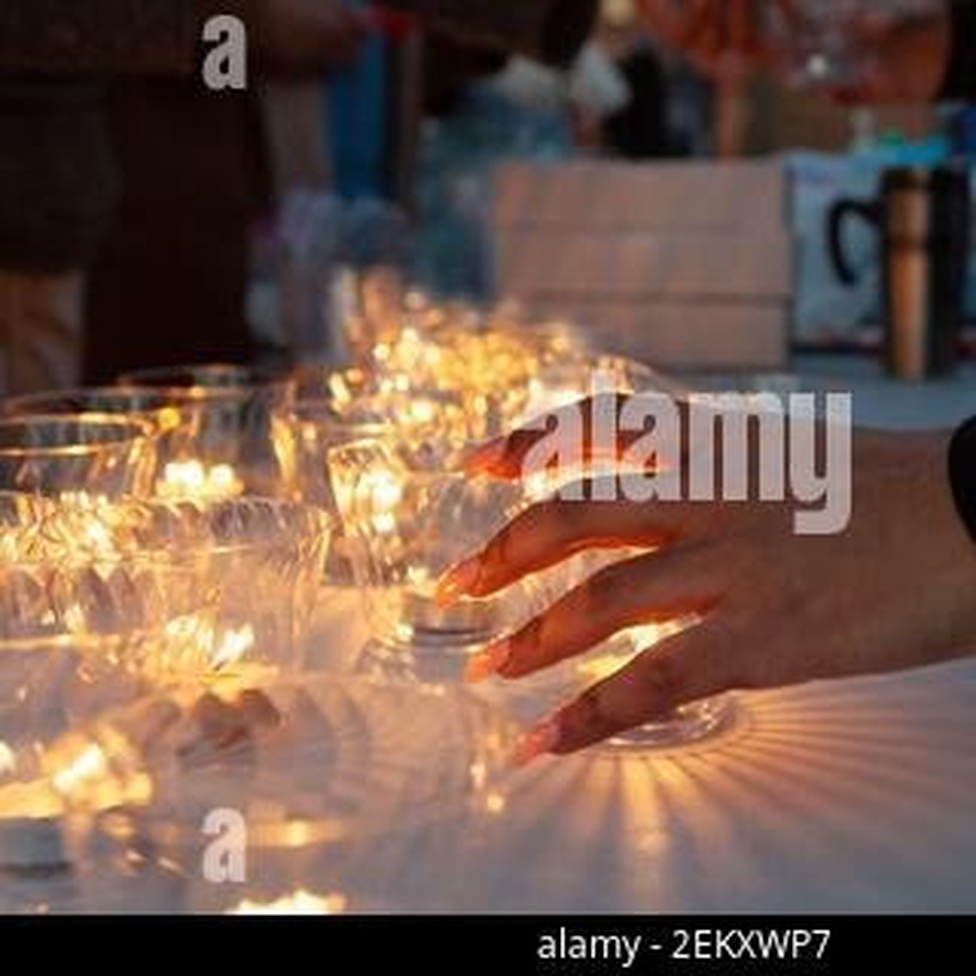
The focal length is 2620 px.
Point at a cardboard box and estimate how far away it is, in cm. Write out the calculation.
Position in the image: (654, 257)
Edges: (495, 218), (794, 291)
Apparent span = √((794 − 495)² + (291 − 218)²) = 308 px
Actual span ≈ 34.0 cm
Distance = focal length × actual span / apparent span = 2620 × 34.0 / 308 = 289.2 cm
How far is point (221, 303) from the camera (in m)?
3.05
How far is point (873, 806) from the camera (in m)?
1.17
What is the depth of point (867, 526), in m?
1.24
